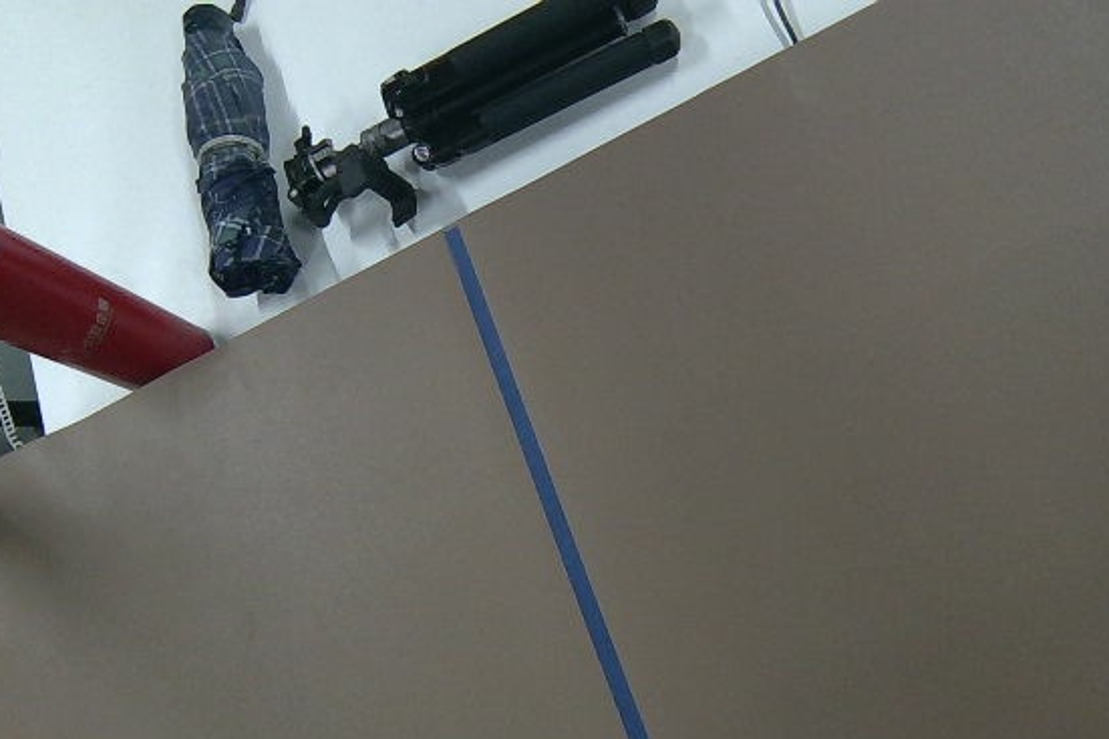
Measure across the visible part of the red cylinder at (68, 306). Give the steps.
Actual size ≈ 6.2 cm
Edges: (42, 358), (87, 270)
Size in the image = √((87 − 42)² + (358 − 270)²) = 99 px
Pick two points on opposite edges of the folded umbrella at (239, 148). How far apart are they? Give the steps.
Actual size ≈ 5.4 cm
Edges: (194, 156), (267, 144)
Size in the image = √((267 − 194)² + (156 − 144)²) = 74 px
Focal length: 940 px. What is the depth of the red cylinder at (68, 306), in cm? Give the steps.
Depth = focal length × actual size / size in the image = 940 × 6.2 / 99 = 58.9 cm
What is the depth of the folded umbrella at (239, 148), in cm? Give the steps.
Depth = focal length × actual size / size in the image = 940 × 5.4 / 74 = 68.6 cm
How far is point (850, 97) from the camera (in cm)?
50.5
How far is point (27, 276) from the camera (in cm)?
54.8
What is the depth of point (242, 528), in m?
0.562
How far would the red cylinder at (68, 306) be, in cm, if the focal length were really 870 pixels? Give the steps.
Depth = focal length × actual size / size in the image = 870 × 6.2 / 99 = 54.5 cm
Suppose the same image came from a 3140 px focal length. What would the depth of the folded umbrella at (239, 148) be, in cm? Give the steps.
Depth = focal length × actual size / size in the image = 3140 × 5.4 / 74 = 229.1 cm
